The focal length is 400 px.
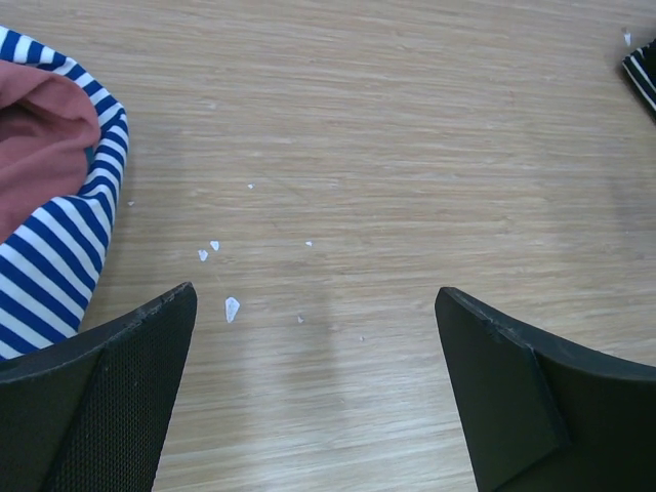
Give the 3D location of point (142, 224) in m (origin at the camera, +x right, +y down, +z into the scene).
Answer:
(-0.124, -0.016, 0.268)

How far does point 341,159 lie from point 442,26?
0.193 m

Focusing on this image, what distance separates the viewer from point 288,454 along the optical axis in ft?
0.814

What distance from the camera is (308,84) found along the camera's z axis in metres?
0.333

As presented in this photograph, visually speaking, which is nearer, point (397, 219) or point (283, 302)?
point (283, 302)

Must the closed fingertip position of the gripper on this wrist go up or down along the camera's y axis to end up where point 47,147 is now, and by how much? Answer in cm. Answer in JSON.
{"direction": "up", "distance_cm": 6.3}

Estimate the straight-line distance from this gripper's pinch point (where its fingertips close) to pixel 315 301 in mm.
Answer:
133

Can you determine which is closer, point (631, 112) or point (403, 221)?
point (403, 221)

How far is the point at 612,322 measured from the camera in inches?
13.25

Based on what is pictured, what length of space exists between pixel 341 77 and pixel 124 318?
29.4cm

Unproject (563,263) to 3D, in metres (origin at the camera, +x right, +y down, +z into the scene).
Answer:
(0.201, 0.013, 0.342)

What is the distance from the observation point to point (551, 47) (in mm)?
422

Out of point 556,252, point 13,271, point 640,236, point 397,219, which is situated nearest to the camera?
point 13,271

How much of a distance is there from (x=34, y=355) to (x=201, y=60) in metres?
0.288

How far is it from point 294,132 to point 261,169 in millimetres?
43

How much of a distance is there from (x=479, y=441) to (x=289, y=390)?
16.4 centimetres

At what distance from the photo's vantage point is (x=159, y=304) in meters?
0.123

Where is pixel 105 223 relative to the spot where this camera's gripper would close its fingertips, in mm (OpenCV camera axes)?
(-105, -30, 44)

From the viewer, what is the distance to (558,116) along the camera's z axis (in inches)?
15.51

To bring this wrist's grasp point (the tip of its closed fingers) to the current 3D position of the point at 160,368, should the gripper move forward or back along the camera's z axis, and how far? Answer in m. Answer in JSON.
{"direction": "back", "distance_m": 0.033}

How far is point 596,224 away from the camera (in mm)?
364

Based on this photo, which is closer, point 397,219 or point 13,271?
point 13,271

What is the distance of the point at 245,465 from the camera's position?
0.789 ft

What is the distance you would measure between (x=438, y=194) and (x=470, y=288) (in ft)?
0.266

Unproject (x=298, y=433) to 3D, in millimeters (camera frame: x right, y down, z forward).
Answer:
(-19, 117, 253)

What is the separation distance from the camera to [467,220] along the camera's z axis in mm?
332

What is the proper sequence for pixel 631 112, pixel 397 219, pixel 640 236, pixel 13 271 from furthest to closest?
pixel 631 112 > pixel 640 236 > pixel 397 219 > pixel 13 271
